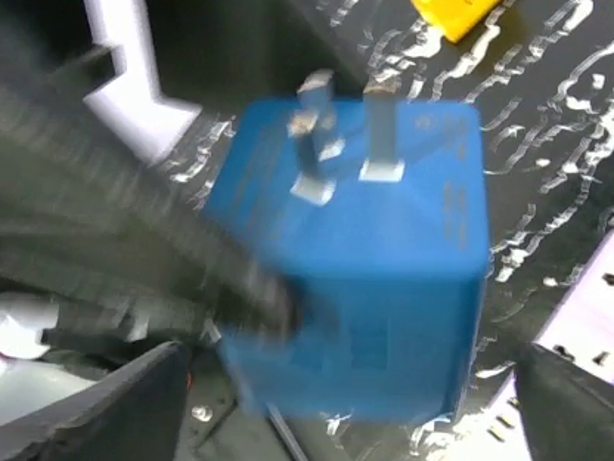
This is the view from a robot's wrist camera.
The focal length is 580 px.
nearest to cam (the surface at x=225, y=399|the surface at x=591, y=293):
the surface at x=591, y=293
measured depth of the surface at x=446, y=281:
10.6 centimetres
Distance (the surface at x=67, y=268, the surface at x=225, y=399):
42.2 centimetres
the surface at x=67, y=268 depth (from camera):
11.5 centimetres
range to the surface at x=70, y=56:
16.6 centimetres
